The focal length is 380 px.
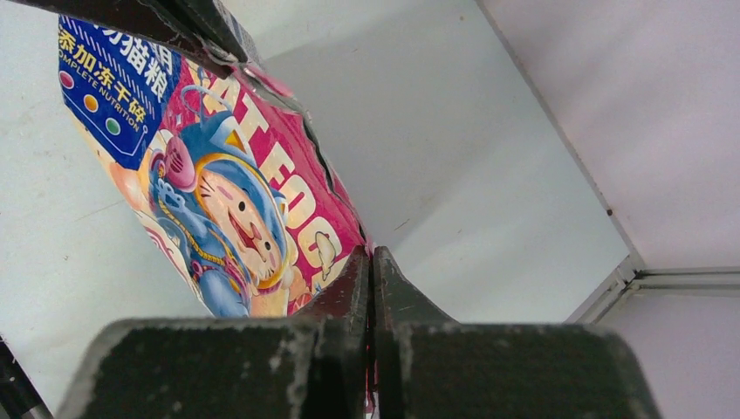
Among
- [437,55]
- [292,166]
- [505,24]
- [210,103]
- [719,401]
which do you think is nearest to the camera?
[292,166]

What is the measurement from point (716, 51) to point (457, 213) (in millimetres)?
340

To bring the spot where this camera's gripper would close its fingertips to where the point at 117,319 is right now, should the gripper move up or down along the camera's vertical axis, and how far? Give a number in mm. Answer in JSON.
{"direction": "down", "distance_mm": 88}

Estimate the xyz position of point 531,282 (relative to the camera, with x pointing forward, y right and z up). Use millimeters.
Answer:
(527, 222, -102)

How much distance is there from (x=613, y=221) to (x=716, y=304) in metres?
0.17

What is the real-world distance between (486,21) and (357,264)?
0.60m

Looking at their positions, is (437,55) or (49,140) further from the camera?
(437,55)

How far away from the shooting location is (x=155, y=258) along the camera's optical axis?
0.38 m

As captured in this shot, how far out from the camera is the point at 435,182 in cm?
50.4

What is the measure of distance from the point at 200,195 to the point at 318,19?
36.2 centimetres

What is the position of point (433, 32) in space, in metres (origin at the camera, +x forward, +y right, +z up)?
(0.551, 0.088, 0.261)

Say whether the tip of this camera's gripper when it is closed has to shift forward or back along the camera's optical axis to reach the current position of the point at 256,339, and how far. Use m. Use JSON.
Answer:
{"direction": "back", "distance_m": 0.116}

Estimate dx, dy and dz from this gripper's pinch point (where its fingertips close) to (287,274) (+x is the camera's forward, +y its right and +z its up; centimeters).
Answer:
(4.5, -4.3, -1.5)

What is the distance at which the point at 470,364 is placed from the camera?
3.2 cm

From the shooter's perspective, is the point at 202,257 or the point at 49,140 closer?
the point at 202,257

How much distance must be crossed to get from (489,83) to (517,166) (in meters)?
0.13

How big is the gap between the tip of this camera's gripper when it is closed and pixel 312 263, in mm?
40

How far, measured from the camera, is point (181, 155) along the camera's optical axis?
21.8 cm

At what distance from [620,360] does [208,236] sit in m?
0.25

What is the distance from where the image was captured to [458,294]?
48.5 cm

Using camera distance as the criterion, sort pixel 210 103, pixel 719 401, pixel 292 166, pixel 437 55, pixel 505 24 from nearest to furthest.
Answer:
pixel 292 166, pixel 210 103, pixel 719 401, pixel 437 55, pixel 505 24

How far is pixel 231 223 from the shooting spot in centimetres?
21.9

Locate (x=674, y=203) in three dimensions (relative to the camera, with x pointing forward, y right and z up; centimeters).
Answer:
(53.4, 43.4, 0.9)

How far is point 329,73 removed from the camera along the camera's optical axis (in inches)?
19.00

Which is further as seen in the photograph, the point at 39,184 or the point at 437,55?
the point at 437,55

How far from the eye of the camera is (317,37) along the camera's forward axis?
48.7 cm

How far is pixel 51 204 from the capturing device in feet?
1.18
